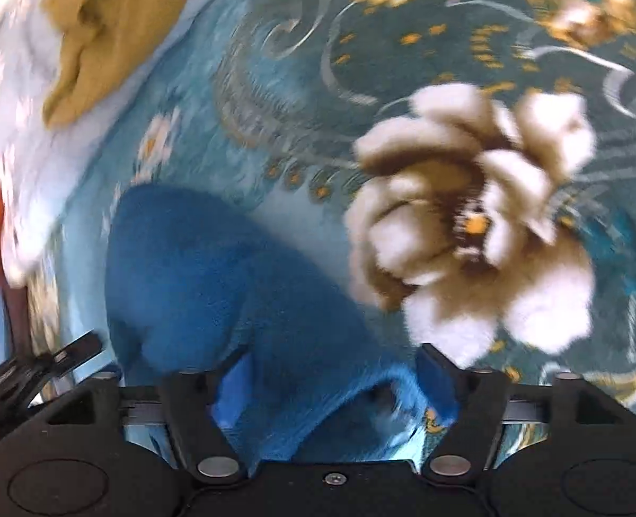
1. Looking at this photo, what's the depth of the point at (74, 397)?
Approx. 7.7 cm.
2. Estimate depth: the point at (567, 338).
Approx. 16.3 cm.
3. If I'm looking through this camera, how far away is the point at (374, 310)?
Approx. 23.8 cm.
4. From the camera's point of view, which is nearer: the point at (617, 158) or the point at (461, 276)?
The point at (617, 158).
